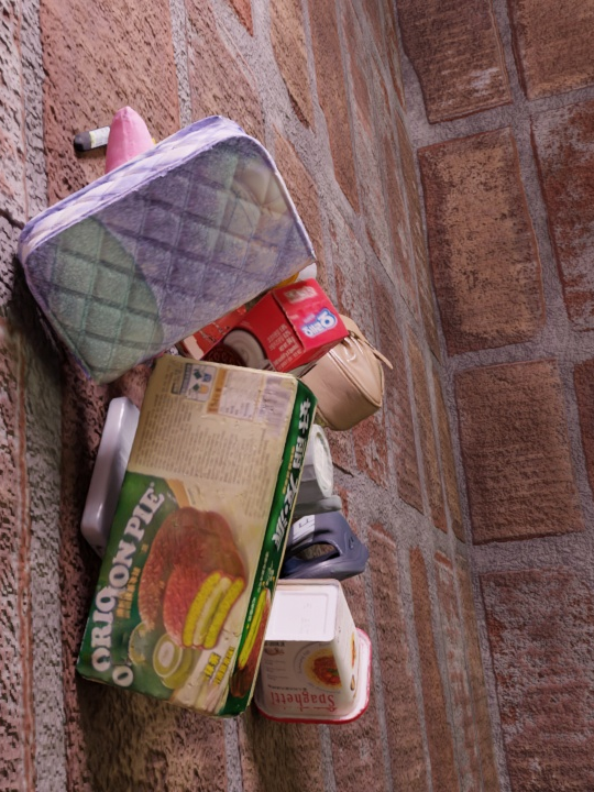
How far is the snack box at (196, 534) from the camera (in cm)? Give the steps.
Endpoints: (235, 366), (159, 699)
Real size ≈ 24.5 cm
Size in pixels = √((235 − 159)² + (699 − 366)²) = 342 px
Focal length ≈ 1010 px
Depth = focal length × real size / size in pixels = 1010 × 24.5 / 342 = 72.4 cm
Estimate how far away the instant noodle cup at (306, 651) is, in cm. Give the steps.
Endpoints: (312, 580), (312, 722)
Real size ≈ 14.3 cm
Size in pixels = 722 − 580 = 142 px
Depth = focal length × real size / size in pixels = 1010 × 14.3 / 142 = 101.7 cm
